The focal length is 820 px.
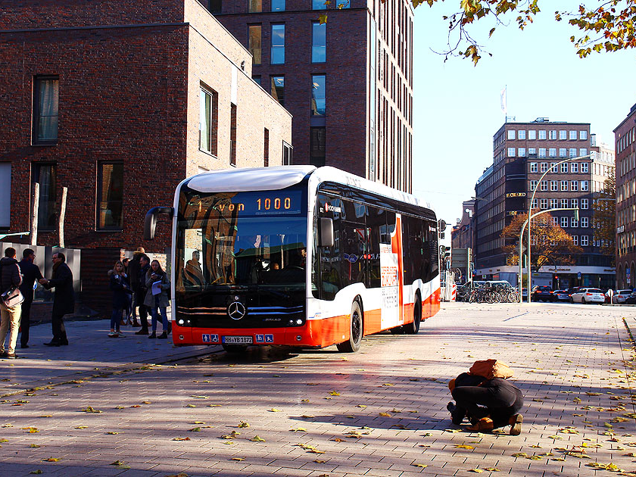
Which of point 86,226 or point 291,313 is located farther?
point 86,226

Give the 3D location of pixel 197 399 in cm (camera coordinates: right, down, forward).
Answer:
(-136, 182, 924)

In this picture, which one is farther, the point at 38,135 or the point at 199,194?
the point at 38,135

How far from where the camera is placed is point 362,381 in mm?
10848

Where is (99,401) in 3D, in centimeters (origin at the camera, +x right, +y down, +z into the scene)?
(-247, 184, 919)

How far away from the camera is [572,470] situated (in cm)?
607

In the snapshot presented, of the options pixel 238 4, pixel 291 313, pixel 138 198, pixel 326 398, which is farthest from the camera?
pixel 238 4

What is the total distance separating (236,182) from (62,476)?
8.10m

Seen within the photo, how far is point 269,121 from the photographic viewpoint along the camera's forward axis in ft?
122

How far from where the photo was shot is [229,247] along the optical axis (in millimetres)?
12961

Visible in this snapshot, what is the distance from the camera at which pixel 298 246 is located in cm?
1279

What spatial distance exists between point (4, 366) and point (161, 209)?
3435mm

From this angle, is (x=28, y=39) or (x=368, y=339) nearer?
(x=368, y=339)

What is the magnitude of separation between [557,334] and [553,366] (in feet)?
28.8

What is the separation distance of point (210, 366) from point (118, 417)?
486 centimetres

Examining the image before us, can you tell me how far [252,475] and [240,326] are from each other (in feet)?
23.4

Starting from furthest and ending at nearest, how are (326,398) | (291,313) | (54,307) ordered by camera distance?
(54,307) → (291,313) → (326,398)

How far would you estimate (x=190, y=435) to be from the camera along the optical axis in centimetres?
711

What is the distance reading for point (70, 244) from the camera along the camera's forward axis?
27.2 metres

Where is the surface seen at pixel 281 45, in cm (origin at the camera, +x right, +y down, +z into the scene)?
(-231, -1211, 5134)

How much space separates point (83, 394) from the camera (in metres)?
9.86

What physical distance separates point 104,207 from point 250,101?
9.03 m

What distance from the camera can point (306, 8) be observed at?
5100 cm
